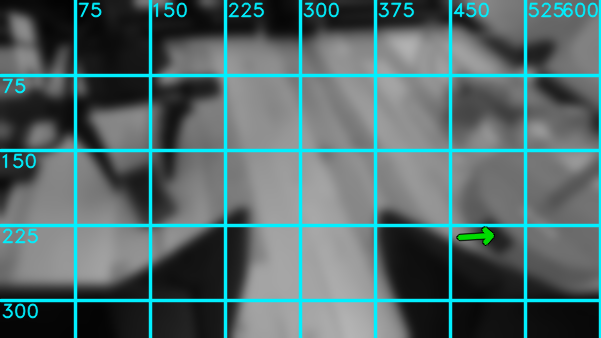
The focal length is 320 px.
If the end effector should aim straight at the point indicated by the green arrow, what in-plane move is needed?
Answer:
Right: 189 mm; down: 113 mm.
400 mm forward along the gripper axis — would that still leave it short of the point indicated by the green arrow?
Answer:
Nope.
